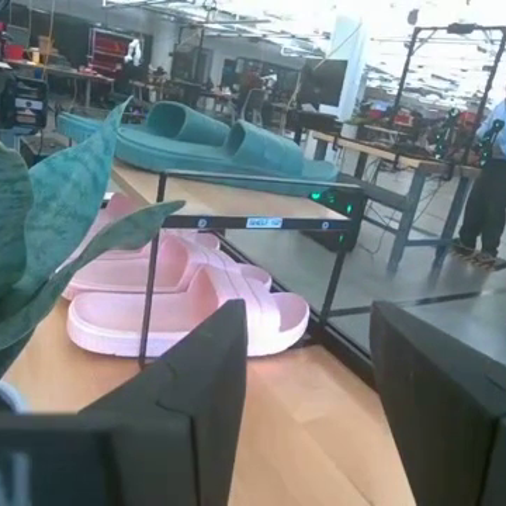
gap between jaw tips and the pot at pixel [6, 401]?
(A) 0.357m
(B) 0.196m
B
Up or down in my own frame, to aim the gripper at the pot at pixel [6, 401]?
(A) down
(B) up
A
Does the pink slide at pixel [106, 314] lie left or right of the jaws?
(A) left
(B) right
A
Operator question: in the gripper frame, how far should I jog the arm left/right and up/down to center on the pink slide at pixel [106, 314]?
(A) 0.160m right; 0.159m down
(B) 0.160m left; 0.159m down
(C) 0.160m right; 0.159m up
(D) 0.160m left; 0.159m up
B
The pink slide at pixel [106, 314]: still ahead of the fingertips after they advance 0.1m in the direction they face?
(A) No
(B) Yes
B
